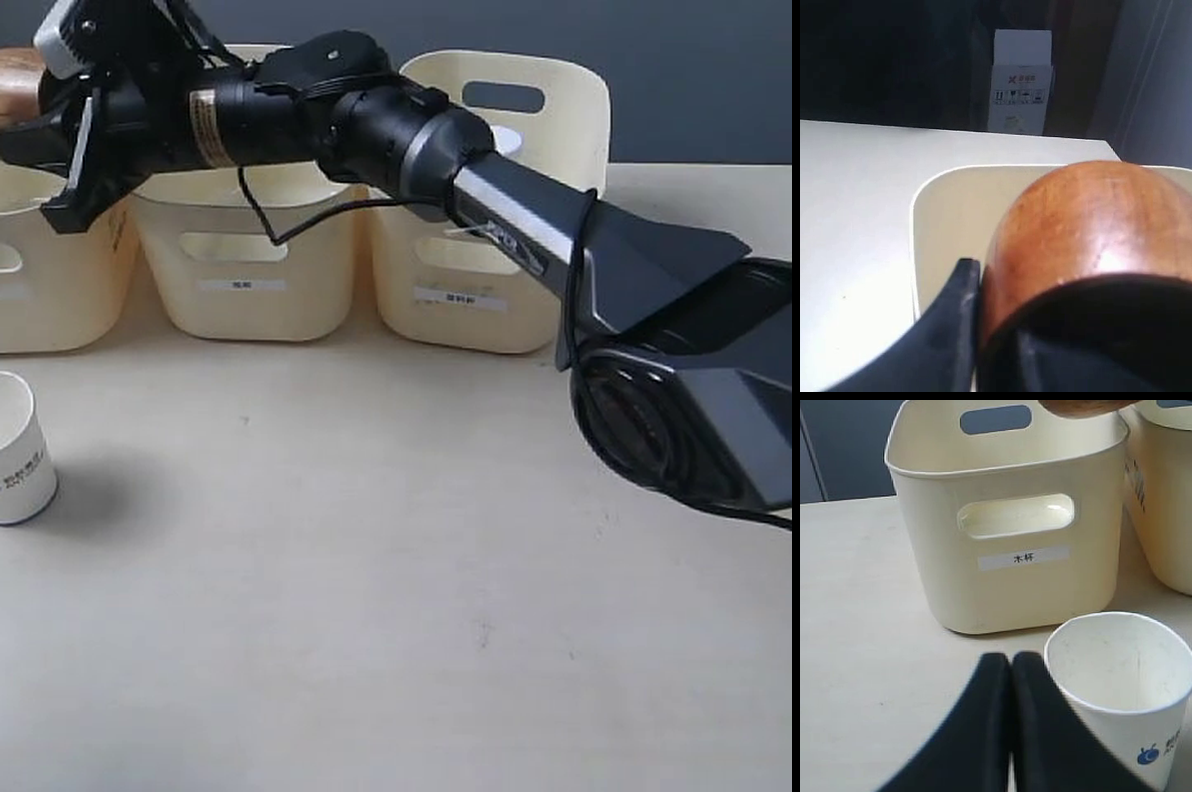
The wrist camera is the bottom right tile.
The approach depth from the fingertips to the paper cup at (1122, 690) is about 0.173m.
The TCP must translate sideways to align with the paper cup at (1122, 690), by 0.069m right.
